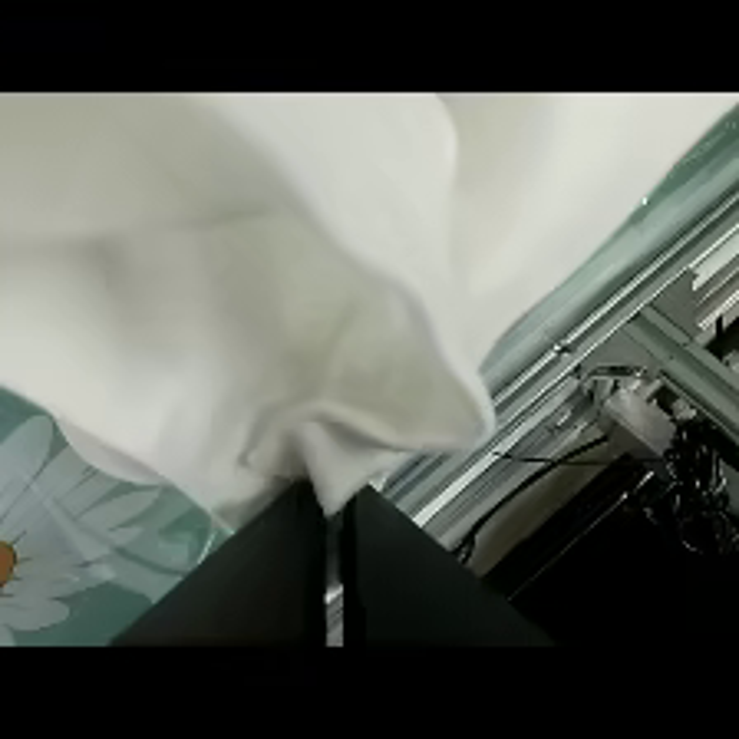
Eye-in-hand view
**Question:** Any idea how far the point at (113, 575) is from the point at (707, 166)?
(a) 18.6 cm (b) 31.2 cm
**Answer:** (b) 31.2 cm

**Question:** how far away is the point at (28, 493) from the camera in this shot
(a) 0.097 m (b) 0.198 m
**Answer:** (b) 0.198 m

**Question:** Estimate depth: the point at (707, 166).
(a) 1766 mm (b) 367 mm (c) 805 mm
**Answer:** (b) 367 mm

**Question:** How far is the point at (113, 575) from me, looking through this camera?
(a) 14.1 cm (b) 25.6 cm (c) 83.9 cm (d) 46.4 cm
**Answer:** (b) 25.6 cm

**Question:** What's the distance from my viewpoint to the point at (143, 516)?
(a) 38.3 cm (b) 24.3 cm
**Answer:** (b) 24.3 cm

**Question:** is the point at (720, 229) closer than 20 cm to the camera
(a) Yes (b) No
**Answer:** (b) No

